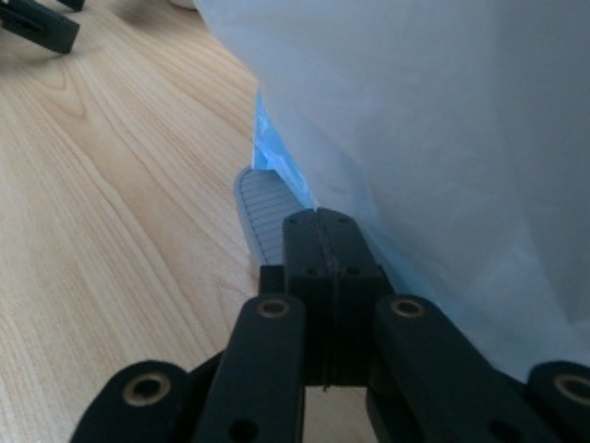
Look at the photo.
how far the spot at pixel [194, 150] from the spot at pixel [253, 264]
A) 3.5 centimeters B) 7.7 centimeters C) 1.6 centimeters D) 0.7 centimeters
B) 7.7 centimeters
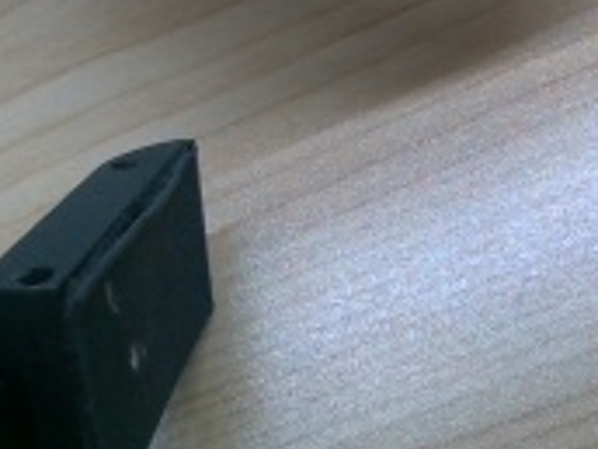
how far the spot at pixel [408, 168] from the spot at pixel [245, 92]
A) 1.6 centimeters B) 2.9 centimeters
B) 2.9 centimeters
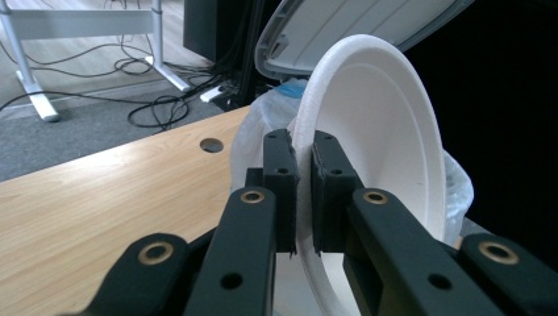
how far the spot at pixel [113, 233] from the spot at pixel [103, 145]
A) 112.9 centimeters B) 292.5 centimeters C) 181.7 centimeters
A) 112.9 centimeters
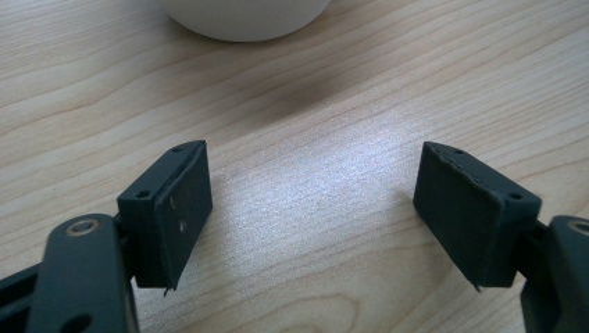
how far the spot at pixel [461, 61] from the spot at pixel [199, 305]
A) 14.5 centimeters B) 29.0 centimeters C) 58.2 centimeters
A) 14.5 centimeters
